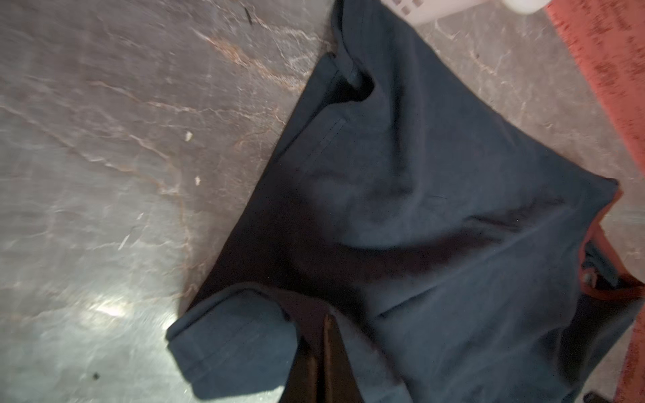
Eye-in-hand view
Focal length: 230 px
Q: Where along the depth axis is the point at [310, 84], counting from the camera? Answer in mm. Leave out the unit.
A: 186
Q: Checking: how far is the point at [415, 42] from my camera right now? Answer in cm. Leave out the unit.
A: 20.6
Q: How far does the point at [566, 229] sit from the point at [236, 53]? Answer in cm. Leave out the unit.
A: 50.2
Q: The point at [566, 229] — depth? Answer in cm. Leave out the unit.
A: 35.1
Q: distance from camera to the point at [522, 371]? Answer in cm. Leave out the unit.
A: 32.6
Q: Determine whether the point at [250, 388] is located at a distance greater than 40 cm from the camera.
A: no
